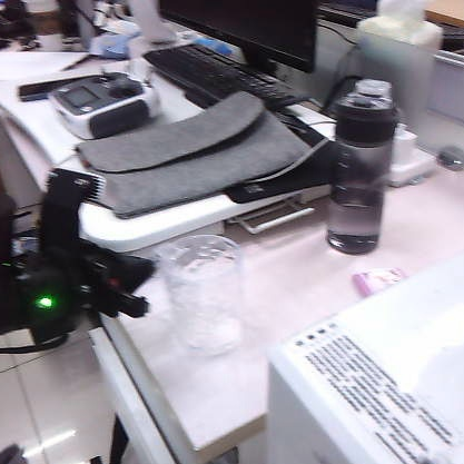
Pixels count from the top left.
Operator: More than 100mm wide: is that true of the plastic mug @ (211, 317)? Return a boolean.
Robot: false
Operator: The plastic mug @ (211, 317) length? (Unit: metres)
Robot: 0.120m
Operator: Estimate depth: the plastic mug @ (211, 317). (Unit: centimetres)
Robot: 48.6cm
